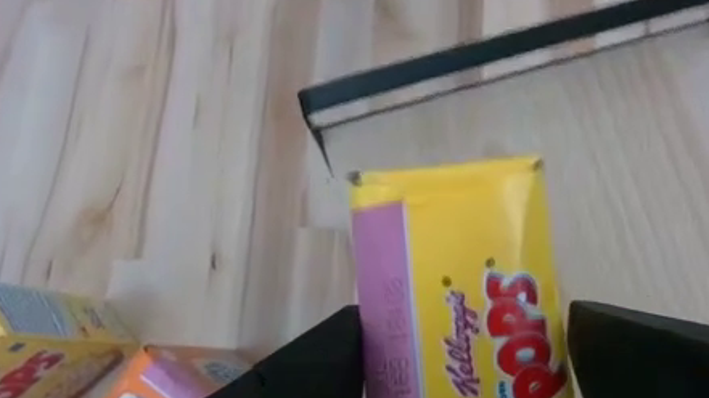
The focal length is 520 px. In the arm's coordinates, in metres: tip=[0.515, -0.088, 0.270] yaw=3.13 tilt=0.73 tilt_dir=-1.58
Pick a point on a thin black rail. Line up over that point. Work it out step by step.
Thin black rail: at (526, 44)
Where the gripper would land: (465, 327)
Error right in the image ~ 0.035 m
Error up in the image ~ 0.129 m
Image right, in the arm's axes = (cos(yaw), sin(yaw)) = (cos(3.13), sin(3.13)) = (-1.000, 0.012)
Image up, in the arm's axes = (-sin(yaw), cos(yaw)) = (-0.012, -1.000)
Move = error right * image right + error up * image up = 0.035 * (-1.000, 0.012) + 0.129 * (-0.012, -1.000) = (-0.037, -0.129) m
Goal = tip + move = (0.515, -0.088) + (-0.037, -0.129) = (0.478, -0.217) m
Length of the move = sqrt((-0.037)**2 + (-0.129)**2) = 0.134 m
Already lined up (within 0.02 m)? 0.134 >= 0.02, so no
